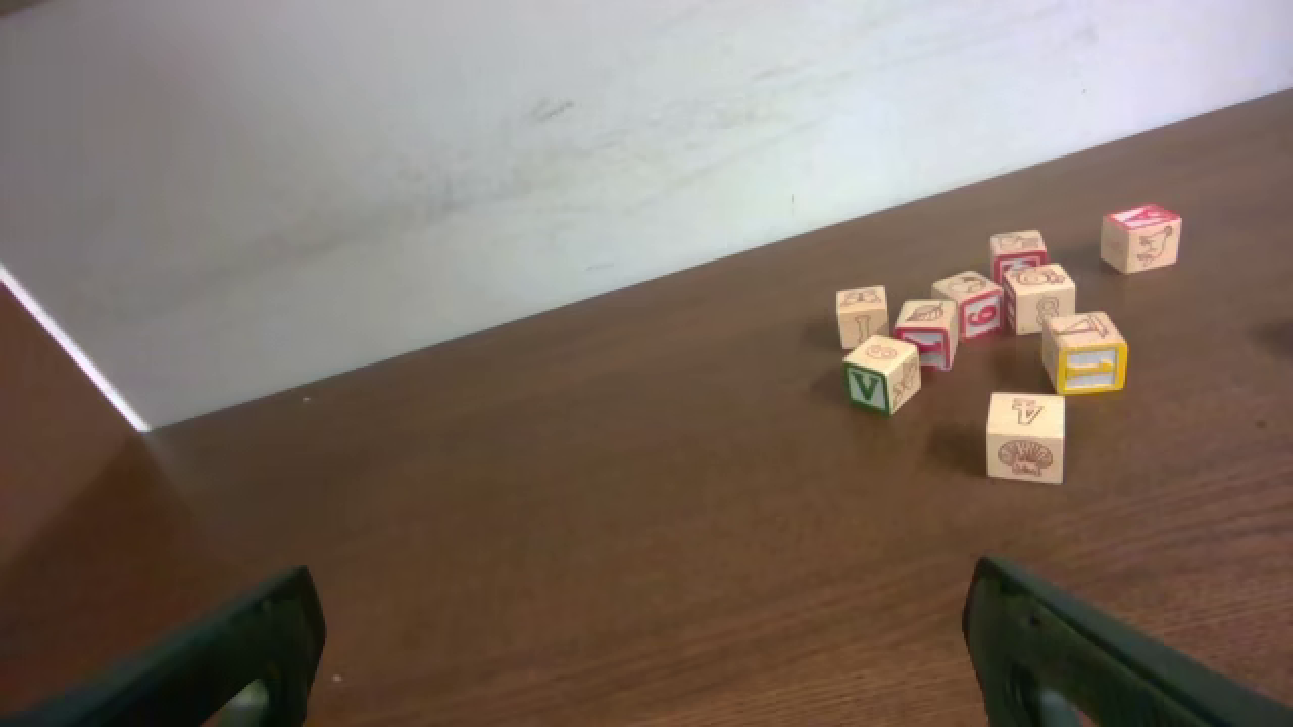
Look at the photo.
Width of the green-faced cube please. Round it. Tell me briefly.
Best guess: 4 centimeters.
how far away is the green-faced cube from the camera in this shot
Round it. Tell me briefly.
I'd say 36 centimeters.
